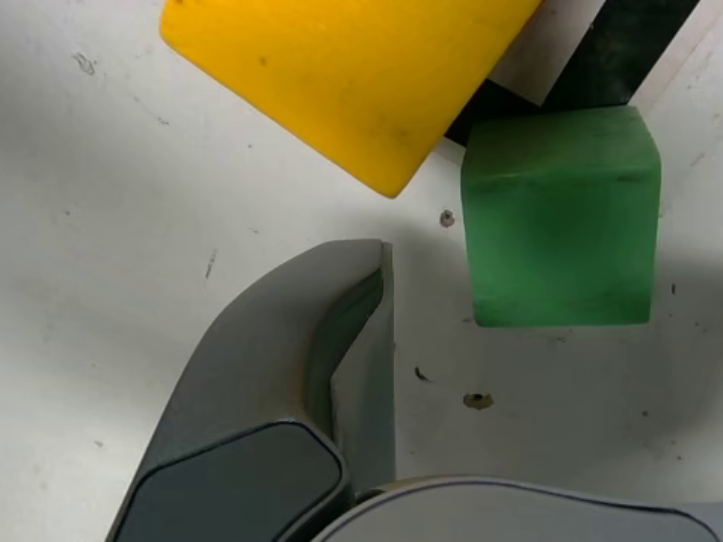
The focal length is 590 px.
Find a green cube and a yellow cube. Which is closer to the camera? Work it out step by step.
Green cube: pixel (562, 187), depth: about 12.0 cm
Yellow cube: pixel (364, 55), depth: about 7.5 cm
Depths: 7.5 < 12.0
Answer: yellow cube
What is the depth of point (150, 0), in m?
0.155
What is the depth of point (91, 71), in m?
0.170
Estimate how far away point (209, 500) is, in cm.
6.7
